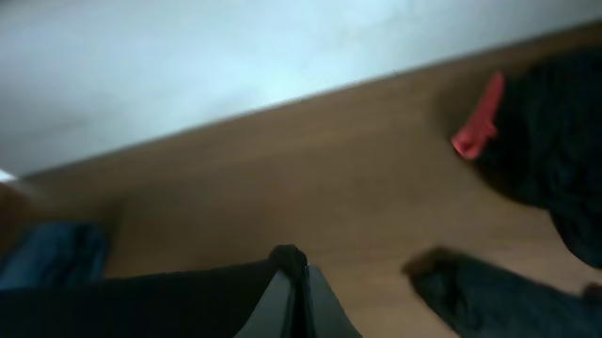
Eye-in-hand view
the point at (278, 302) or the point at (87, 40) nearer to camera
It's the point at (278, 302).
How far into the scene is the point at (473, 150), counting from the camera?
Approximately 20.6 inches.
If I'm looking through this camera, how far away is the point at (287, 123)?
That's 28.2 inches.
For this image, determine the depth of the point at (448, 316).
Close to 16.0 inches.
How far does the point at (315, 227) lie from the point of view of this shot?
Close to 22.3 inches.
Given 12 inches, is the point at (351, 208) nearer the camera than that?
Nope.
In three-dimensional space, how far apart are the point at (473, 150) and the point at (87, 40)?
That's roughly 29.3 inches.
